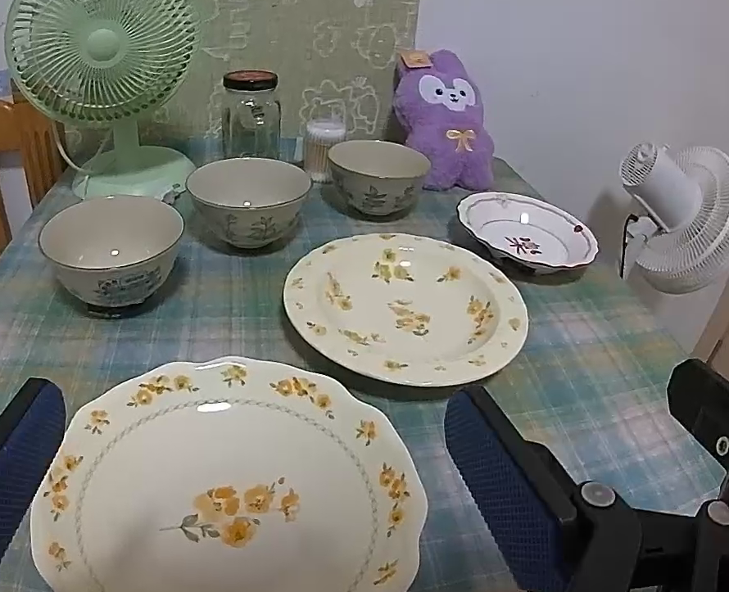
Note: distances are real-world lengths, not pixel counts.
Point (356, 63) lies at a distance from point (107, 96) of about 40.1 centimetres.
The range offset of point (356, 63) beyond point (426, 223) is 10.9 centimetres.
Out of point (107, 96) and point (534, 571), the one further from the camera is point (107, 96).
The camera sees point (379, 215) at a depth of 60.5 centimetres.
Going straight from point (426, 223) to point (534, 571) covers 54.4 centimetres.
The depth at point (235, 463) is 29.4 centimetres.
Relative to the camera, point (520, 122) sits at a depth of 82.8 centimetres.
The distance of point (520, 122) from point (379, 215) is about 40.1 centimetres.
